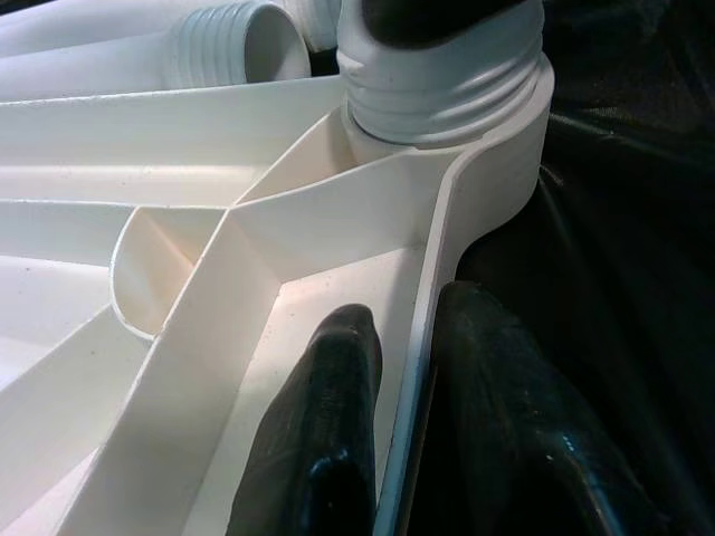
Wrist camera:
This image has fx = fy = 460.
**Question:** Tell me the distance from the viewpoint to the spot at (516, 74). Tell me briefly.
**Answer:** I'd estimate 10.4 centimeters.

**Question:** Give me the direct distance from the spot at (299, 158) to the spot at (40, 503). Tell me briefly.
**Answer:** Best guess: 12.2 centimeters.

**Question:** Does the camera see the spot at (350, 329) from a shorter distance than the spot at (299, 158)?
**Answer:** Yes

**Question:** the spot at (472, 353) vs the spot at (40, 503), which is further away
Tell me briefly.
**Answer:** That would be the spot at (40, 503).

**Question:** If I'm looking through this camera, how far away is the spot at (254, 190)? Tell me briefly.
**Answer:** Looks like 13.6 centimeters.

